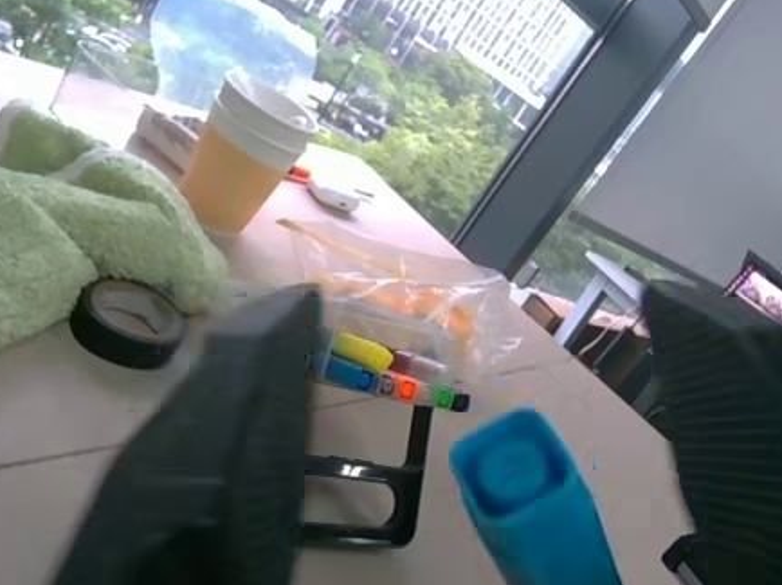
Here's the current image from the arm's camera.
<question>xyz of the black tape roll relative to the camera, in mm, axes x right, y down, z forward.</question>
<answer>[-138, 24, 330]</answer>
